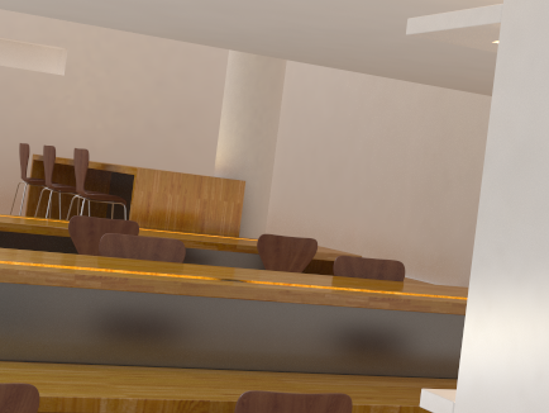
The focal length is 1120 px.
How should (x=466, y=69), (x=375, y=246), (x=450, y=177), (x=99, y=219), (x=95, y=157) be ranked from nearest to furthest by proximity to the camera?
1. (x=466, y=69)
2. (x=99, y=219)
3. (x=450, y=177)
4. (x=375, y=246)
5. (x=95, y=157)

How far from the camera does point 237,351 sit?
419 centimetres

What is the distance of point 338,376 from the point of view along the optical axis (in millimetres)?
4303

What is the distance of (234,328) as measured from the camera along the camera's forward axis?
4.18 meters

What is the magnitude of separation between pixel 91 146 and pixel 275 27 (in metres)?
9.31

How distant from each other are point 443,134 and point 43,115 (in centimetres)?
402

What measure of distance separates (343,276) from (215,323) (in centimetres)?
127

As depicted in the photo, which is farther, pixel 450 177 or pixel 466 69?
pixel 450 177

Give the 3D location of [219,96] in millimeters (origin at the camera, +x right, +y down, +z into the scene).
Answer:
(-554, -1107, 11347)

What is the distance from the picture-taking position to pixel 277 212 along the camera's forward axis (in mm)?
11344

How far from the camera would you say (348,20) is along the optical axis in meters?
1.55

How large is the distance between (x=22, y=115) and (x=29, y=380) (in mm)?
7317

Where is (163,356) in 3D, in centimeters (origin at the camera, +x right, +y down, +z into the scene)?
(-40, 54, 408)

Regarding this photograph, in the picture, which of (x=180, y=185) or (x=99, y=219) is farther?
(x=180, y=185)

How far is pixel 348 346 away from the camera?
4.38 meters

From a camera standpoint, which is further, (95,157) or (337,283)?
(95,157)

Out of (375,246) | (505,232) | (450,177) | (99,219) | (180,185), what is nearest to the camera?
(505,232)

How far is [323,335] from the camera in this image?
4335mm

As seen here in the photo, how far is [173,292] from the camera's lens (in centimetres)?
406

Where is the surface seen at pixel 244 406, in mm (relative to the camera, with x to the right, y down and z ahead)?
(-87, 589, 3343)

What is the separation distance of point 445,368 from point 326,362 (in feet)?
1.79

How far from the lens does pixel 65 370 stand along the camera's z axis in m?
3.79

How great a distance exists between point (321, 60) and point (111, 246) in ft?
9.67
